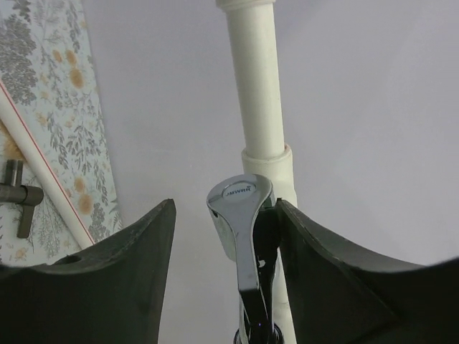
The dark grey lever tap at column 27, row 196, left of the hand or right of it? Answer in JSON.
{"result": "left"}
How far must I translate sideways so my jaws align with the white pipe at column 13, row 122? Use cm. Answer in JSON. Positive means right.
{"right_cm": -32.1}
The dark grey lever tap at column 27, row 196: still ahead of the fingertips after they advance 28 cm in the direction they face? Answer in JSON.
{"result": false}
